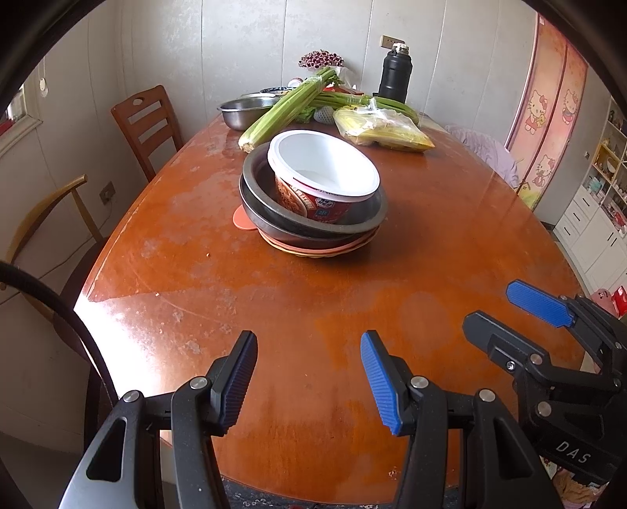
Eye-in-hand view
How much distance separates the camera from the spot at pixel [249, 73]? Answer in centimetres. It's 82.1 centimetres away.
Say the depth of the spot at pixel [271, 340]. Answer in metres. It's about 0.183 metres away.
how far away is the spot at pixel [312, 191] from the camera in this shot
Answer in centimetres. The depth is 17.8 centimetres.
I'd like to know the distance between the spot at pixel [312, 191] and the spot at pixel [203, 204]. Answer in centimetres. Straight line: 18.4 centimetres.
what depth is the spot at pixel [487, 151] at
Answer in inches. 39.2 inches, roughly.
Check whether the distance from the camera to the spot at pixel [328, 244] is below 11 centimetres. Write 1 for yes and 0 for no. 0
